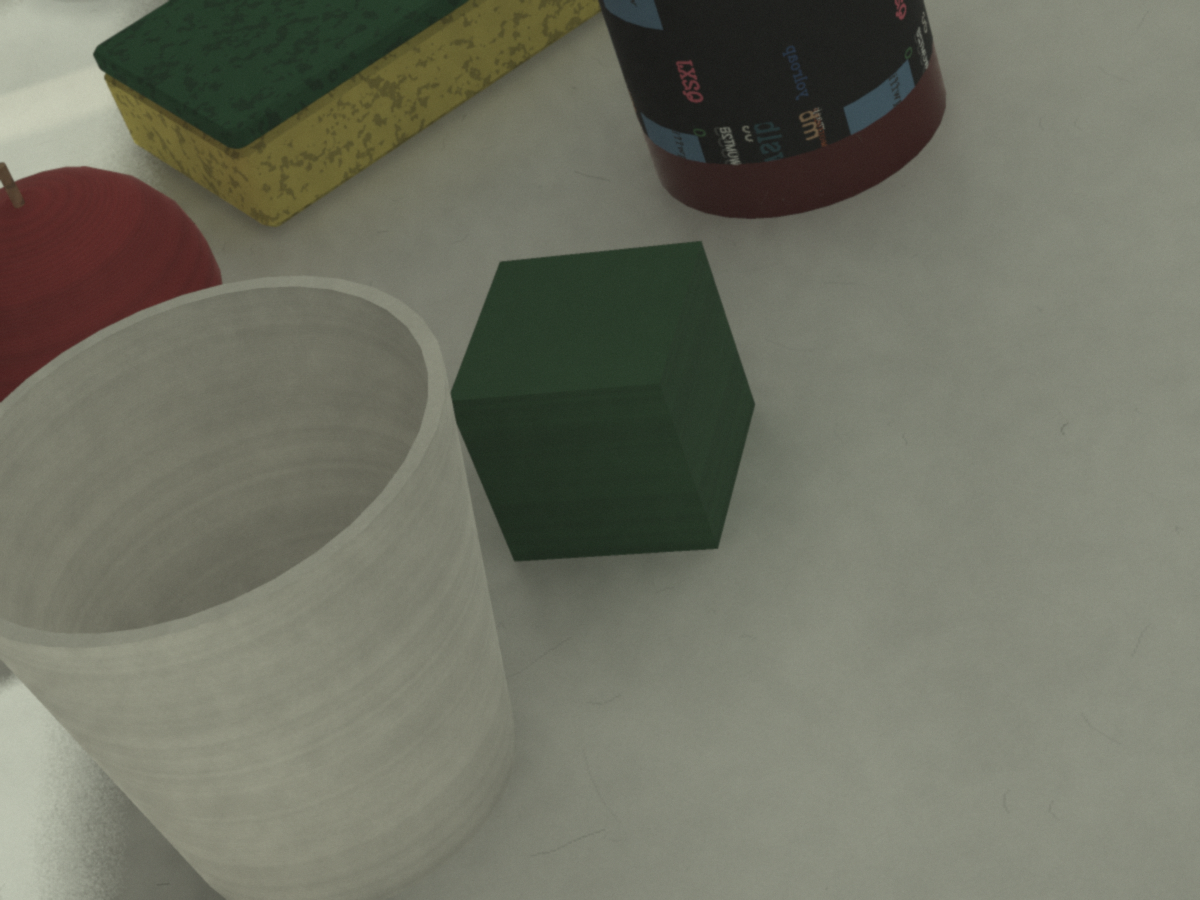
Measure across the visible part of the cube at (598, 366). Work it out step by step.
Real span ≈ 5.9 cm
Edges: (587, 252), (618, 554)
Apparent span = √((618 − 587)² + (554 − 252)²) = 304 px
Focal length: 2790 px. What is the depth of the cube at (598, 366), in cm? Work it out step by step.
Distance = focal length × real span / apparent span = 2790 × 5.9 / 304 = 54.1 cm
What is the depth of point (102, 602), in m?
0.50
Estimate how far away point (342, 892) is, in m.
0.48
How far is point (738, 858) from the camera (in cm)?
47.2
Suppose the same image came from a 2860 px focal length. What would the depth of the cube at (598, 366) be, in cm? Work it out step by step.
Distance = focal length × real span / apparent span = 2860 × 5.9 / 304 = 55.5 cm
